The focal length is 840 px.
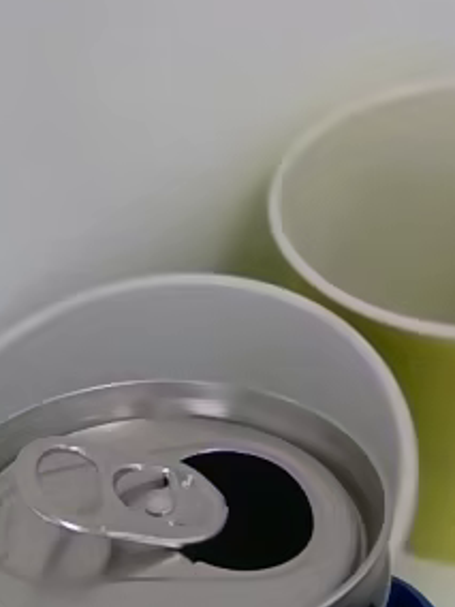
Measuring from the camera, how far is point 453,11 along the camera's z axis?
514 mm

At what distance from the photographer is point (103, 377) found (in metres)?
0.396

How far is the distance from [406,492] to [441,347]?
2.95 inches

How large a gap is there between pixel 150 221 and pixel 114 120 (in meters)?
0.059

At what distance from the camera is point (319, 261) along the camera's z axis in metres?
0.467

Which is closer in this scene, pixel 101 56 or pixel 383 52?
pixel 101 56

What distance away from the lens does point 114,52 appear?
15.05 inches

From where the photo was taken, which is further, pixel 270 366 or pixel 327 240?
pixel 327 240

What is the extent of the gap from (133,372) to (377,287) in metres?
0.184

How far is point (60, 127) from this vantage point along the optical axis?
0.378m

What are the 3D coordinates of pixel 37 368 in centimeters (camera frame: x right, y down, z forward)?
(-8.9, 3.0, 38.6)

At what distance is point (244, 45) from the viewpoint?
42.8cm

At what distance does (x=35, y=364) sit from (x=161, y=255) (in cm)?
9.7

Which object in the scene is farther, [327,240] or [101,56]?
[327,240]

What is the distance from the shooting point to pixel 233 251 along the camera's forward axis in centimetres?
48.6

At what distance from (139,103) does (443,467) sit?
9.45 inches

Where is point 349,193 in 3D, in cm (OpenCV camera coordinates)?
(6.9, -6.3, 48.6)

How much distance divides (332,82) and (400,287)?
134 millimetres

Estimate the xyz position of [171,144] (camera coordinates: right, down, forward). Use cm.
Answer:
(-2.8, -8.0, 42.2)

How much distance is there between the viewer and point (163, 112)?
1.349 feet

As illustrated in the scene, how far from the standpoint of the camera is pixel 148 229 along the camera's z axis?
0.433 metres
